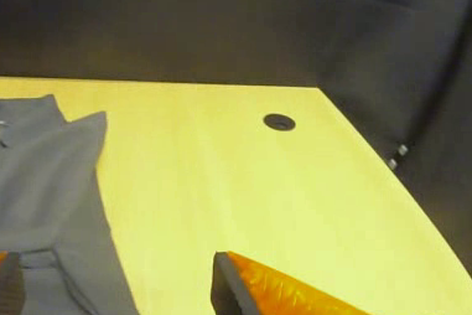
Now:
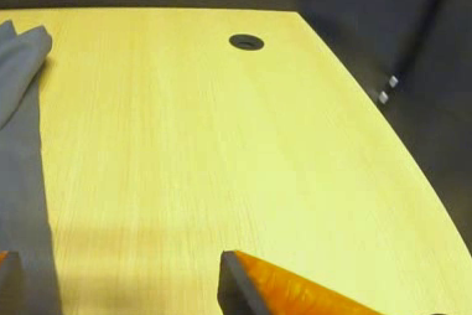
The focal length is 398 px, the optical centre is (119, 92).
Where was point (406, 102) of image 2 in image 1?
[415, 168]
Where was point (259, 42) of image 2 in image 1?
[291, 122]
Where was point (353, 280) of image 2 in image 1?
out of view
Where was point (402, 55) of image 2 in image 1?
[412, 125]
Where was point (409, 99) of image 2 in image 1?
[417, 166]
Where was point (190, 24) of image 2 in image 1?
[224, 102]
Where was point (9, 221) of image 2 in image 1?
[101, 313]
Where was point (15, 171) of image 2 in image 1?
[95, 262]
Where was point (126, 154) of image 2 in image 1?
[194, 240]
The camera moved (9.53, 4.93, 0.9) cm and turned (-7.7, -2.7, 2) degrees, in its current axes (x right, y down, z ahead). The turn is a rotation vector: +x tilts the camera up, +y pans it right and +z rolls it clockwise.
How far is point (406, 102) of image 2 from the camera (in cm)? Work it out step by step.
Same point in image 1: (415, 168)
Lens distortion: too large to triangulate
Estimated depth ≈ 62.7 cm
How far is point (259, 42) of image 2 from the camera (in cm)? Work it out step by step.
Same point in image 1: (291, 122)
Lens distortion: too large to triangulate
Estimated depth ≈ 59.6 cm
